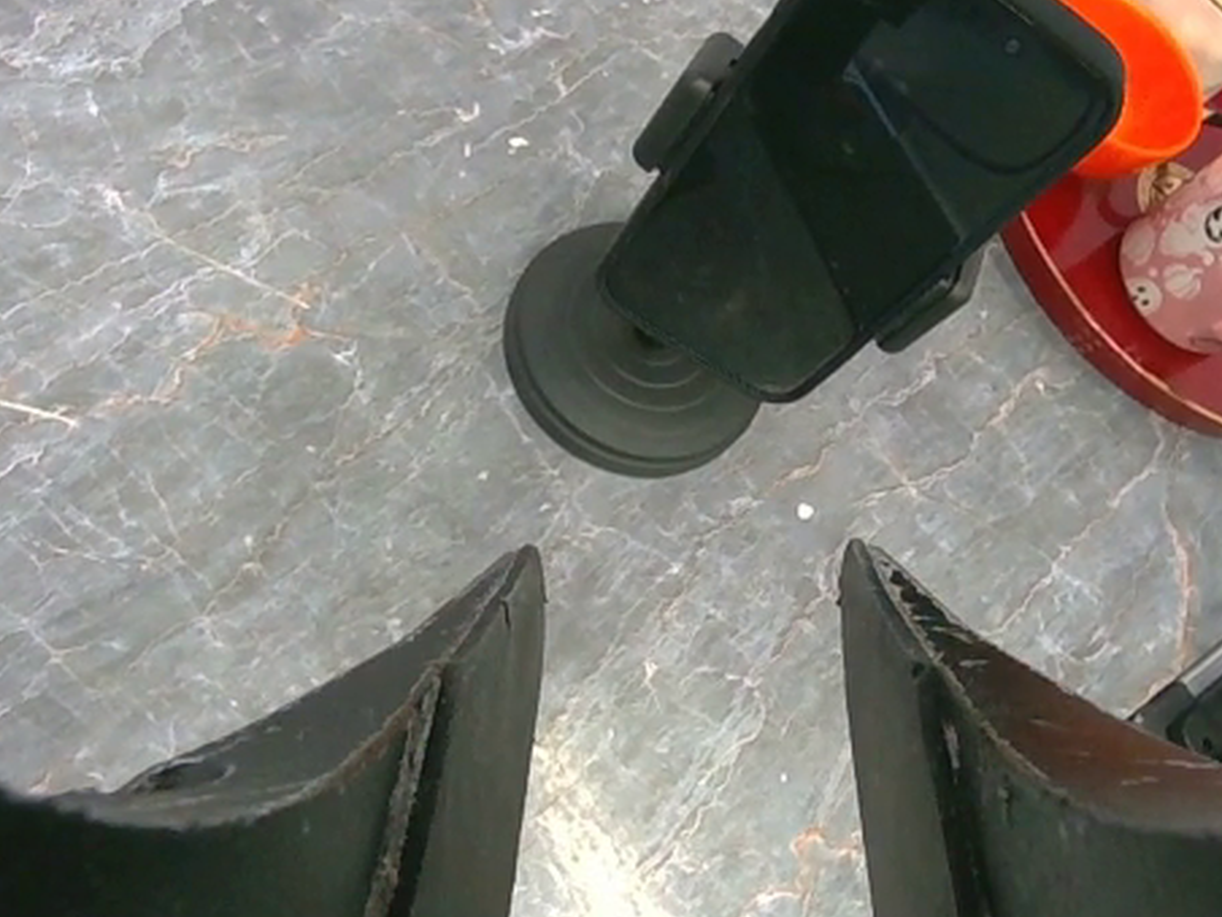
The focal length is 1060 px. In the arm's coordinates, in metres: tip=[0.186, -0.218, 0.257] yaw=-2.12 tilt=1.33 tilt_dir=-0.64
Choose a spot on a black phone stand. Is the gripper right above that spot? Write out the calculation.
Black phone stand: pixel (620, 398)
Spot straight below the gripper: (432, 782)
Offset right in the picture ≈ 0.054 m
Offset up in the picture ≈ 0.145 m
Picture right, in the arm's axes = (cos(yaw), sin(yaw)) = (cos(-2.12), sin(-2.12)) = (-0.522, -0.853)
Picture up, in the arm's axes = (-sin(yaw), cos(yaw)) = (0.853, -0.522)
Move = offset right * picture right + offset up * picture up = 0.054 * (-0.522, -0.853) + 0.145 * (0.853, -0.522) = (0.095, -0.122) m
Goal = tip + move = (0.186, -0.218) + (0.095, -0.122) = (0.281, -0.340) m
Distance to move = sqrt(0.095^2 + (-0.122)^2) = 0.155 m
Lined up (within 0.02 m)? 0.155 >= 0.02, so no
